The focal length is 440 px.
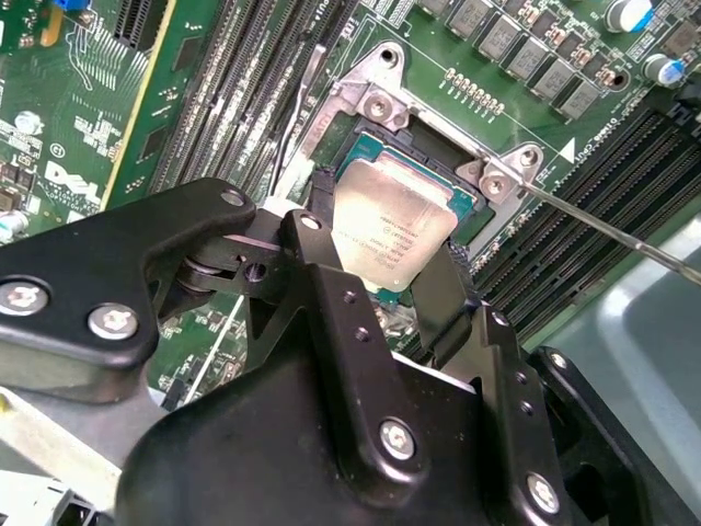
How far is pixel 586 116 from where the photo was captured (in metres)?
0.135

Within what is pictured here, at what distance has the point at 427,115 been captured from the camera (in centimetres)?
13.1

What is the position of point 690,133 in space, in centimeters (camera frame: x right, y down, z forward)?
(10.2, -3.8, 12.8)

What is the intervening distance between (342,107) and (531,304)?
10.6 centimetres

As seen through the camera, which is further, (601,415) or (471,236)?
(471,236)

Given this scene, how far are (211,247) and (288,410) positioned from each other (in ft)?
0.152

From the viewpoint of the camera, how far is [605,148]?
0.460 feet

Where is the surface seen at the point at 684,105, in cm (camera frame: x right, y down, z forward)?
(9.2, -4.3, 11.8)

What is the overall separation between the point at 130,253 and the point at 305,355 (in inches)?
1.38

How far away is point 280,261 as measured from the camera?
10.5 centimetres

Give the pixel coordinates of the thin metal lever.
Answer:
(613, 236)

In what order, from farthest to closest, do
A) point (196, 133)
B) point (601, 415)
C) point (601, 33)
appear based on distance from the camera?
1. point (196, 133)
2. point (601, 33)
3. point (601, 415)

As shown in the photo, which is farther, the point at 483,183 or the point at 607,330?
the point at 607,330

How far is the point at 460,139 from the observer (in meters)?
0.137

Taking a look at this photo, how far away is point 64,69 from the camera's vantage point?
138mm

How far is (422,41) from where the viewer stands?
126mm

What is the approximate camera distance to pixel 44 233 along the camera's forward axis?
6.9 cm

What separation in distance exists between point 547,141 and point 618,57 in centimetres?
2.9
